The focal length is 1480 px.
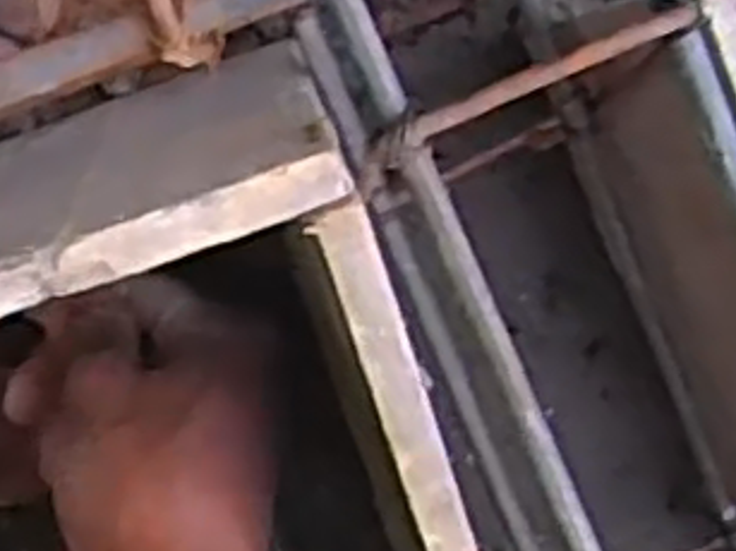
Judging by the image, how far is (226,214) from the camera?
362 mm

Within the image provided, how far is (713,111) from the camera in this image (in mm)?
354

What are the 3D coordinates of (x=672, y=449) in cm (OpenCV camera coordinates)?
(10.6, 6.1, 51.3)

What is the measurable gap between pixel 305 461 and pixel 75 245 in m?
0.234

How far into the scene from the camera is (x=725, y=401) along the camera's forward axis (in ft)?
1.578

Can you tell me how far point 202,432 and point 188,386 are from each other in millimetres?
20

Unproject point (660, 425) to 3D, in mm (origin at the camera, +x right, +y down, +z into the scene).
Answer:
(102, 52, 515)

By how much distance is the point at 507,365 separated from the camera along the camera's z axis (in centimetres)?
35.8

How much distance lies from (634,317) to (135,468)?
183mm

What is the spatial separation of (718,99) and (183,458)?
7.10 inches

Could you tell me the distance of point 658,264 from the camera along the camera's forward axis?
0.483 meters

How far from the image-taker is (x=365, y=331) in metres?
0.369

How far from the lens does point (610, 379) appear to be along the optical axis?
1.726ft

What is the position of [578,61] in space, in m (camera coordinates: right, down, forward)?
(0.049, -0.050, 0.343)

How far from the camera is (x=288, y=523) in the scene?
1.898 ft

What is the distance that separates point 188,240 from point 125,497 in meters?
0.091

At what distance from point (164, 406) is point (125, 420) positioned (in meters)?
0.013

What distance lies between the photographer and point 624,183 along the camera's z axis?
18.97 inches
